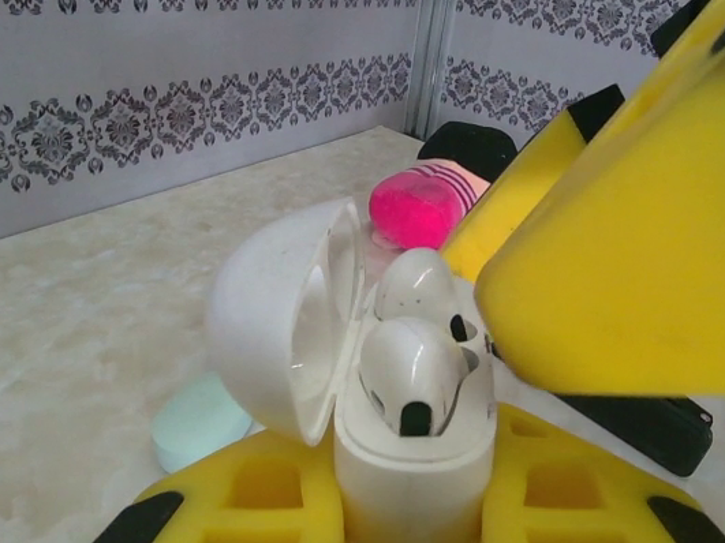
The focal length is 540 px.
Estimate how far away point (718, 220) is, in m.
0.046
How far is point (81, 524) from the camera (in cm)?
24.7
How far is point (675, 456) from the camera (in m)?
0.314
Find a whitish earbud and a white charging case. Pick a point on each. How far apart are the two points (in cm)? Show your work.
Whitish earbud: pixel (413, 363), depth ~ 6.5 cm
White charging case: pixel (288, 318), depth ~ 5.9 cm
Gap across the image ~ 1.5 cm
Depth gap = 6.5 - 5.9 = 0.6 cm
Distance = sqrt(gap across the image**2 + depth gap**2) = sqrt(1.5**2 + 0.6**2) = 1.6 cm
